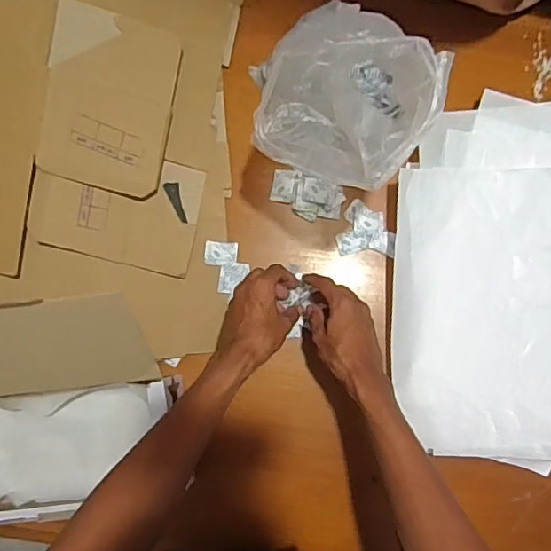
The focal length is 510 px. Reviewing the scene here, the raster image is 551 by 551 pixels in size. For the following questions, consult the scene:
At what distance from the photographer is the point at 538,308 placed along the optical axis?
0.650 metres

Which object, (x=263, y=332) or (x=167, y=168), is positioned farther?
(x=167, y=168)

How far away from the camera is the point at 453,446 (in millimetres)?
613

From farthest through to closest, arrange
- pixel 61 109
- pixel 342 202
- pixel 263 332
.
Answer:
pixel 342 202 → pixel 61 109 → pixel 263 332

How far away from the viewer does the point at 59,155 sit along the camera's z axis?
0.615m

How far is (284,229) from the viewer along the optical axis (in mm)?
682

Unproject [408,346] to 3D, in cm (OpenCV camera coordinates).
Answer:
(16.8, 9.3, 63.5)

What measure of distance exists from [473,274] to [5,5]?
2.000ft

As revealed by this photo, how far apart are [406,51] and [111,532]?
17.39 inches

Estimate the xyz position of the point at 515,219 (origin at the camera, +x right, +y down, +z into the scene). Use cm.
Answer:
(29.9, -6.3, 65.5)

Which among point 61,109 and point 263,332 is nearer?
point 263,332

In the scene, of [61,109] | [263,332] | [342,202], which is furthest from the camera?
[342,202]

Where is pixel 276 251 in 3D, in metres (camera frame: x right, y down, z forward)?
(0.002, -0.024, 0.679)

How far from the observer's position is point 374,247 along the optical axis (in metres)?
0.675

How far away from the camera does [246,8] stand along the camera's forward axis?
0.702 meters

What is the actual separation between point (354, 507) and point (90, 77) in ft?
2.051

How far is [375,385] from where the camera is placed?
52.2 cm

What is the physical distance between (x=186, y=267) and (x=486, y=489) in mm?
490

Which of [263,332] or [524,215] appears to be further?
[524,215]

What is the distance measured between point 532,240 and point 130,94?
51.1cm

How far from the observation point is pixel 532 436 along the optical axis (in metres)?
0.619

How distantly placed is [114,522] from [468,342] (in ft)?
1.543

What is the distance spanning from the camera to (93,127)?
2.044 feet
